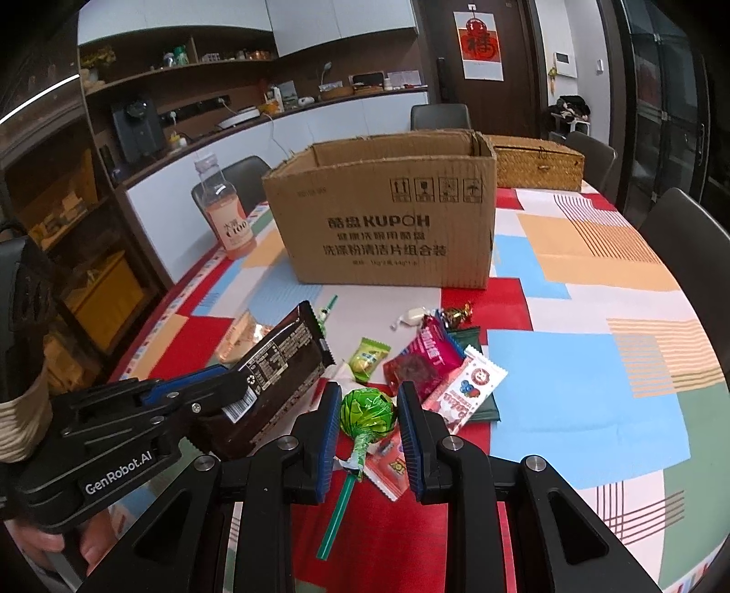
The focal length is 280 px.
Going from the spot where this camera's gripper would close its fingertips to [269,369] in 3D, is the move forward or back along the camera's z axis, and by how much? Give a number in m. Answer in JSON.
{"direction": "forward", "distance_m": 0.035}

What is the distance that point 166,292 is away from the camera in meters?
0.974

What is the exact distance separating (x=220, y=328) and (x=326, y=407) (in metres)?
0.296

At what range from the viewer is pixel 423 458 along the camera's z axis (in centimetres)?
7.1

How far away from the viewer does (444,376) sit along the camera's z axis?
19.8 cm

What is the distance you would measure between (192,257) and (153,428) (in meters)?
1.154

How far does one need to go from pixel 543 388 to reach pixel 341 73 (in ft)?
8.091

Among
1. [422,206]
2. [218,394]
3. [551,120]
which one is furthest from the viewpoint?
[551,120]

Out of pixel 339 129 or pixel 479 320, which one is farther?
pixel 339 129

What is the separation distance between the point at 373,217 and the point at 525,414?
8.79 inches

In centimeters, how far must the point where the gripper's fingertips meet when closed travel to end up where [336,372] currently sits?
10.4

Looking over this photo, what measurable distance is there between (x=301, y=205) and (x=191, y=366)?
0.230m

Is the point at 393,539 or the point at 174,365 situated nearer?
the point at 393,539

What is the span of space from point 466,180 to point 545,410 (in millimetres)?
203

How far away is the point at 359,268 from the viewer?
0.317 meters

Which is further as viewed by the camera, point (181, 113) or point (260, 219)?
point (181, 113)

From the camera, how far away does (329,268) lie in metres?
0.327

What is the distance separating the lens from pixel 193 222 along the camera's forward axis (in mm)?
961

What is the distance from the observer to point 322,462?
0.071m

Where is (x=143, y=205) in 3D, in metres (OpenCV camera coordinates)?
(-0.813, -0.390, 0.710)

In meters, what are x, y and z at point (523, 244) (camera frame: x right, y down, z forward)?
(0.219, -0.100, 0.350)

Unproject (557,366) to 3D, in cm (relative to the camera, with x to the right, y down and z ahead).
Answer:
(17.2, 4.7, 21.2)

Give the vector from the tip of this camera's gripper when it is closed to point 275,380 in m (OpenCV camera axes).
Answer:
(-0.060, 0.005, 0.039)

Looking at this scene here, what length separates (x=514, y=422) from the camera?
0.615 ft

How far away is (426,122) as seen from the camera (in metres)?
1.404

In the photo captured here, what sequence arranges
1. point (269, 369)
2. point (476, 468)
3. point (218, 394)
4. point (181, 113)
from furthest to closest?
point (181, 113), point (269, 369), point (218, 394), point (476, 468)

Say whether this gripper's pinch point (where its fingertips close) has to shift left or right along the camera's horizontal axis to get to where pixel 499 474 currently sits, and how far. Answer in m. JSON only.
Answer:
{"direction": "right", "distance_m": 0.036}
